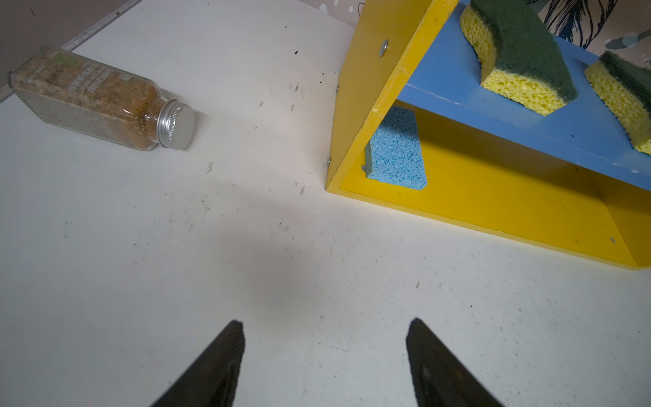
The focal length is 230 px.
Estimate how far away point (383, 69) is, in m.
0.158
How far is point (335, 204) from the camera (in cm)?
26.2
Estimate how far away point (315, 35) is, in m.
0.391
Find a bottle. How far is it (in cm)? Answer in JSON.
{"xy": [95, 98], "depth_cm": 18.3}
